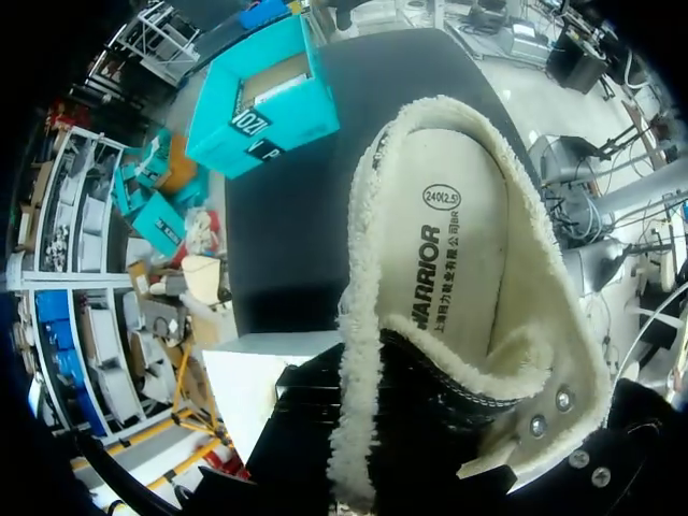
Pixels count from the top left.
camera-to-point at (187, 195) distance: 124.2 centimetres
viewer distance to the point at (375, 96): 39.7 centimetres
the point at (369, 119) vs the point at (224, 285) farther: the point at (224, 285)
farthest of the point at (335, 252) and the point at (158, 317): the point at (158, 317)
